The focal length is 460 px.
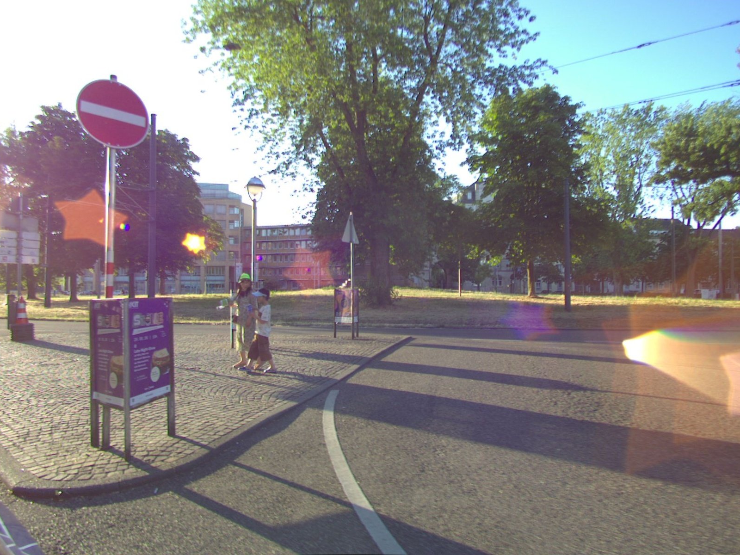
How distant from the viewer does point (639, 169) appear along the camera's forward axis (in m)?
58.5

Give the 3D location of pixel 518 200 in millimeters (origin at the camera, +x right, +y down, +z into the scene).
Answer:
(9005, -4553, 28216)

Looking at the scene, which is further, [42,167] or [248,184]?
[42,167]

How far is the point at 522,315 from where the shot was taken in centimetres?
2236

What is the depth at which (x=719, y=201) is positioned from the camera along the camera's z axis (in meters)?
33.9

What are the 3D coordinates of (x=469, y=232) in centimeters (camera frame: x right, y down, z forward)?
(675, -299, 3170)

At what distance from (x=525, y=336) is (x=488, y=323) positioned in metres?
6.62

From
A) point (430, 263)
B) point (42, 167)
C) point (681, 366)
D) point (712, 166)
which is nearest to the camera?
point (681, 366)

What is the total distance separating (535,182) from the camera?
28622 millimetres

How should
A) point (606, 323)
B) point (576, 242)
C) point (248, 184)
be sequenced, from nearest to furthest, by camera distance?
point (248, 184)
point (606, 323)
point (576, 242)

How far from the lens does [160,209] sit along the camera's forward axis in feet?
94.0

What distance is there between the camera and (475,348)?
1028 cm

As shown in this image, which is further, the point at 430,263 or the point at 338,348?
the point at 430,263

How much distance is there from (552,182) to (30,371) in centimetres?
2849

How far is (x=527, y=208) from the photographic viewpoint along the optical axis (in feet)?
96.6

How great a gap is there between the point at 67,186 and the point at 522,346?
94.6ft

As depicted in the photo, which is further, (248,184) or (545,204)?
(545,204)

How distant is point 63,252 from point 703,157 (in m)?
47.5

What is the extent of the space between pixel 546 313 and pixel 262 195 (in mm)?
17089

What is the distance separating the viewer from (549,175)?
28.8 metres

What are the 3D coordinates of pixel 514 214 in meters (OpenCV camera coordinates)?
(9.71, -4.12, 31.20)

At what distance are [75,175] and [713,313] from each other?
120 feet

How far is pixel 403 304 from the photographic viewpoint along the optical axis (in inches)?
1122
